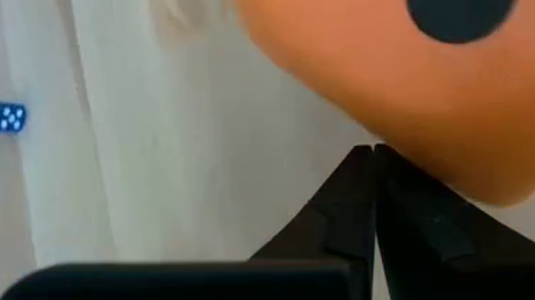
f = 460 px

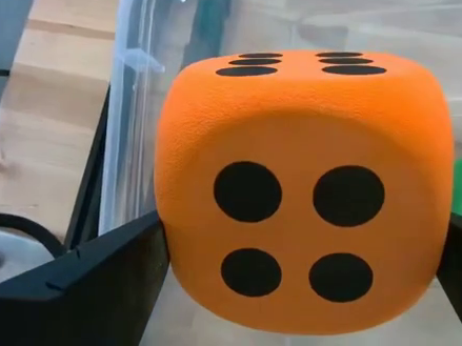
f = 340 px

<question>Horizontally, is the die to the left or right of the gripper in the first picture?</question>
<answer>left</answer>
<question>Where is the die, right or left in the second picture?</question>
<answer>right</answer>
